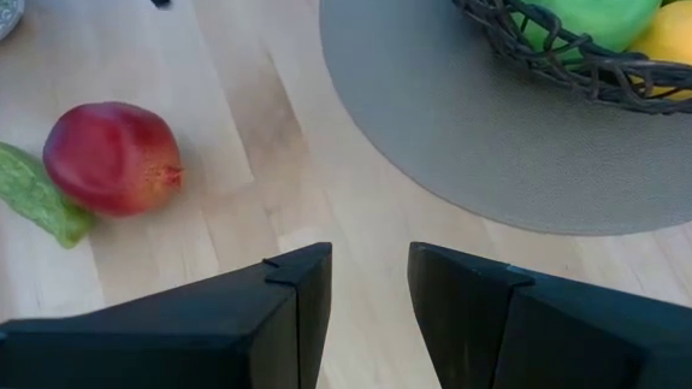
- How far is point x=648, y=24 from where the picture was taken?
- about 22.2 cm
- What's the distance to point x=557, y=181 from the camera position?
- about 27.0 cm
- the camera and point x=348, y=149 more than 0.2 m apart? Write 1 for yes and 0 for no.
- 1
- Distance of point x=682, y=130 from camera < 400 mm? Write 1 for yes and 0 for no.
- 1
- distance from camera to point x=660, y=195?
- about 26.0 cm
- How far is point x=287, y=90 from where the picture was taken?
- about 31.3 cm
